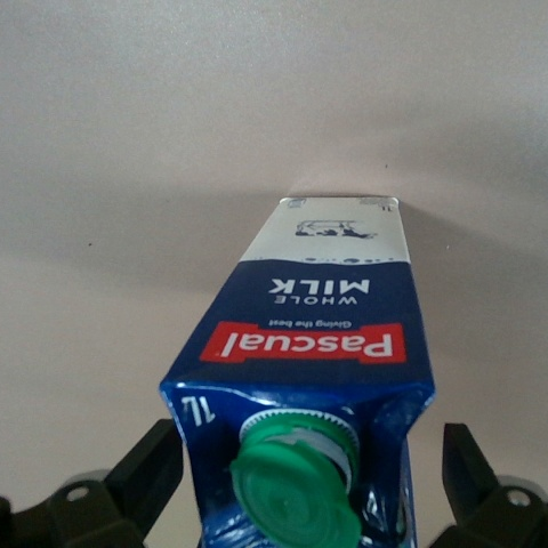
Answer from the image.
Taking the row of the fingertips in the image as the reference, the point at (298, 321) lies above it.
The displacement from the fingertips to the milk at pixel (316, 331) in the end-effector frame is 3mm to the right, 49mm up and 25mm back.
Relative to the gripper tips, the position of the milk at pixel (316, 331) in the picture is higher.
